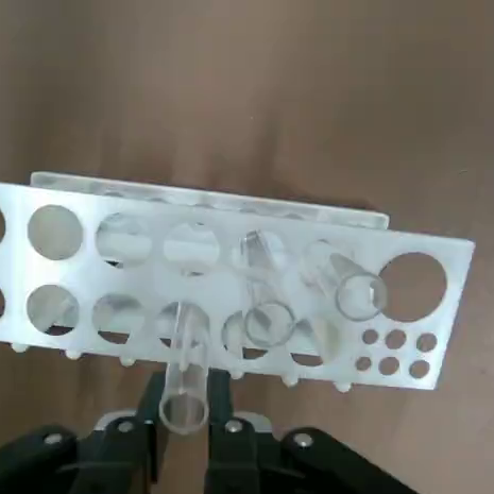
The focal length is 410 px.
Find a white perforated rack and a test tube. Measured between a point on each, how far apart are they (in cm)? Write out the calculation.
White perforated rack: at (154, 284), depth ≈ 16.9 cm
Test tube: at (357, 289), depth ≈ 16.1 cm
Difference in the image plane ≈ 8.0 cm
Depth difference = 16.9 - 16.1 = 0.8 cm
Straight-line distance = √(difference in the image plane² + depth difference²) = √(8.0² + 0.8²) = 8.0 cm
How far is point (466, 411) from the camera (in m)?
0.29
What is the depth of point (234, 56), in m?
0.24
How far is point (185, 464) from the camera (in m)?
0.30
